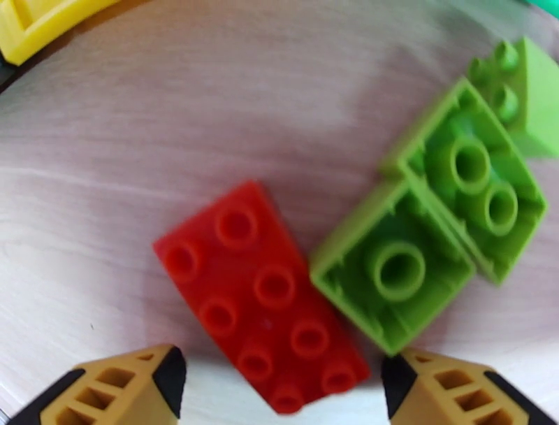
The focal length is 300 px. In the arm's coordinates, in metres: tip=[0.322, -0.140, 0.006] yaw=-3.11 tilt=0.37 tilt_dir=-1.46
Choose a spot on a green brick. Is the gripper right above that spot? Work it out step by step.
Green brick: at (390, 268)
Spot straight below the gripper: (289, 362)
Error right in the picture: about 0.026 m
Error up in the picture: about 0.037 m
Picture right, in the arm's axes = (cos(yaw), sin(yaw)) = (cos(-3.11), sin(-3.11)) = (-1.000, -0.032)
Picture up, in the arm's axes = (-sin(yaw), cos(yaw)) = (0.032, -1.000)
Move = error right * picture right + error up * picture up = 0.026 * (-1.000, -0.032) + 0.037 * (0.032, -1.000) = (-0.025, -0.038) m
Target = tip + move = (0.322, -0.140) + (-0.025, -0.038) = (0.297, -0.178) m
Distance to move = sqrt((-0.025)^2 + (-0.038)^2) = 0.045 m
Lined up (within 0.02 m)? 0.045 >= 0.02, so no
